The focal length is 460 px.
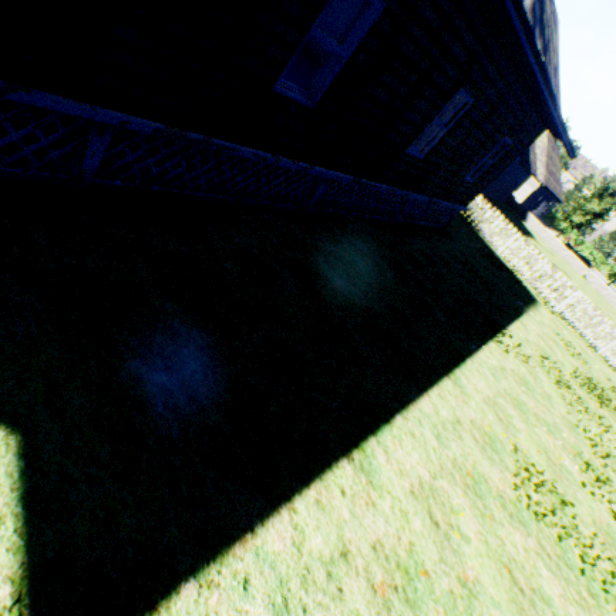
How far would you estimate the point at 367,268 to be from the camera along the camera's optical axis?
386 inches

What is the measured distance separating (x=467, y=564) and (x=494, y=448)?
286 centimetres

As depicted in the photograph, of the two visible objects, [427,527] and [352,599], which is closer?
[352,599]

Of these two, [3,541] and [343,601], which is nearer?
[3,541]

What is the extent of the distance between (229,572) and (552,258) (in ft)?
137

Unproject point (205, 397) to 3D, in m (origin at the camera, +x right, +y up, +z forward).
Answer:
(-1.02, -0.88, 4.41)

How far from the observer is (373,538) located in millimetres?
4614

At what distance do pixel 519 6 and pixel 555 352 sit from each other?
1252cm

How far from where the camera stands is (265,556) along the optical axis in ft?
12.1

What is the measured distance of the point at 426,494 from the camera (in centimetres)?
570

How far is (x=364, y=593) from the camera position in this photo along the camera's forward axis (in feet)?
13.4

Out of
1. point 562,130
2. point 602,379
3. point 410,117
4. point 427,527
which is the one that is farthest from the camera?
point 602,379

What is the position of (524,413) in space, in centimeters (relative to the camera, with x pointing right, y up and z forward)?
(448, -221, 987)

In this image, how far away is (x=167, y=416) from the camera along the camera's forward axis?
3.97 m

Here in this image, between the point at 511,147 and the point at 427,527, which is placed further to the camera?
the point at 511,147

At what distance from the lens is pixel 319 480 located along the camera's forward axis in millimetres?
4668

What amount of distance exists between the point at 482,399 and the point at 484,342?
286 cm

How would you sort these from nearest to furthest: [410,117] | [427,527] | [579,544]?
[427,527] → [579,544] → [410,117]

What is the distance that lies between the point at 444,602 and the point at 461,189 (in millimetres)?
13220

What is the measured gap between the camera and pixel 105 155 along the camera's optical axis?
5279 mm

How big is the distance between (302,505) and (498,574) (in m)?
2.94

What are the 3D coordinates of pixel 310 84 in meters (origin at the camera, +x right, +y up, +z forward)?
(0.03, 7.28, 14.98)

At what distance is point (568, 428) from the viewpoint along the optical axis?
11.0 m
